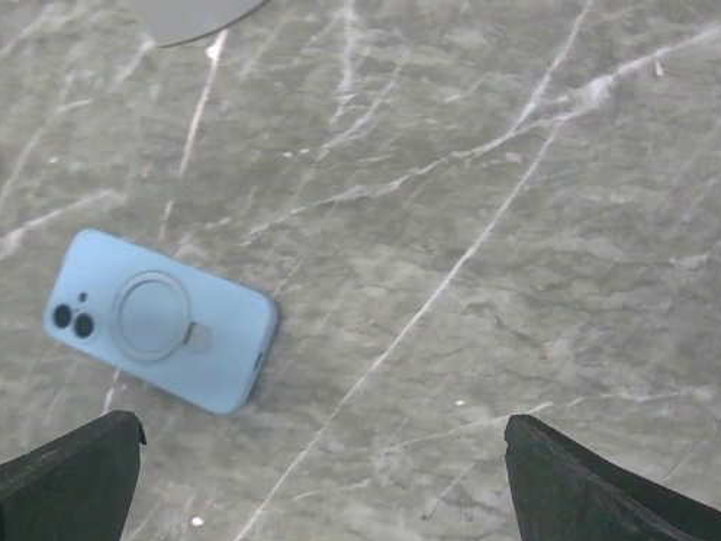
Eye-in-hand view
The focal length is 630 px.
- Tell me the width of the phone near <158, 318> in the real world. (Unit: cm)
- My estimate is 7.5cm.
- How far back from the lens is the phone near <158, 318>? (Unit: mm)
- Around 382mm.
